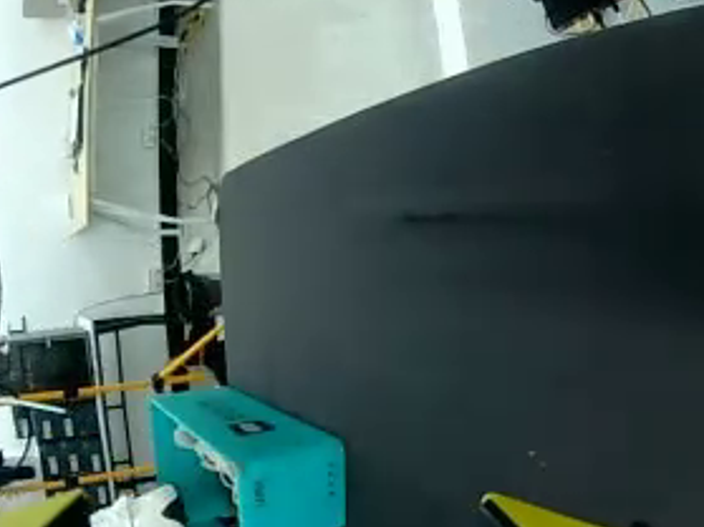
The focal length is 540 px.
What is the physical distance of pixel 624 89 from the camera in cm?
35.4

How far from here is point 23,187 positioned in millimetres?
2805

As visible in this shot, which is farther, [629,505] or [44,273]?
[44,273]

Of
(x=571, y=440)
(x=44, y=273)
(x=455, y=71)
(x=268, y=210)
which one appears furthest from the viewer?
(x=44, y=273)

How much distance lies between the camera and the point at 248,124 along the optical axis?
2562 millimetres

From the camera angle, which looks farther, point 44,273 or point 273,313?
point 44,273

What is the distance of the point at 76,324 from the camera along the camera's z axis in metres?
2.964

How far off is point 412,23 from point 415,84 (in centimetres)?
21.0

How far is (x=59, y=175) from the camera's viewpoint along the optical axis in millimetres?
2946

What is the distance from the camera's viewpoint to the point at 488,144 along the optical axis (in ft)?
1.542

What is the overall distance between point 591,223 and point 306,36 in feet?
6.445

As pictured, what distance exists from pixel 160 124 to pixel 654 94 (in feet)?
11.491

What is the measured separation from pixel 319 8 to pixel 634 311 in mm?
1983

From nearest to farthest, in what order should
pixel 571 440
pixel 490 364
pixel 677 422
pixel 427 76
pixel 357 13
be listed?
1. pixel 677 422
2. pixel 571 440
3. pixel 490 364
4. pixel 427 76
5. pixel 357 13

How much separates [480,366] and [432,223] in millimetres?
150

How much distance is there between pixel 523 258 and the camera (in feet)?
1.457

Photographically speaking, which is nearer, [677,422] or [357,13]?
[677,422]

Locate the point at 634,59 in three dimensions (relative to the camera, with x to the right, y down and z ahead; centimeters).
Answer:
(21.9, -15.8, 34.3)

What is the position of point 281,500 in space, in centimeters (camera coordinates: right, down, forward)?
(-8.3, 29.3, 60.8)

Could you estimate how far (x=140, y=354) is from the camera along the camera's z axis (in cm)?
318.9

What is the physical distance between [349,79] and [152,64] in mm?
2140

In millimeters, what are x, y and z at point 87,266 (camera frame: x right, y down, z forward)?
(-1648, -10, 3038)

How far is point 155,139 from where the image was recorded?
132.28 inches
